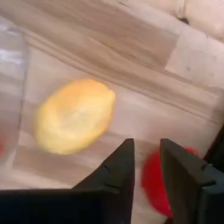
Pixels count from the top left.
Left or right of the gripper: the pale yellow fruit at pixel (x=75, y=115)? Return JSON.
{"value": "left"}

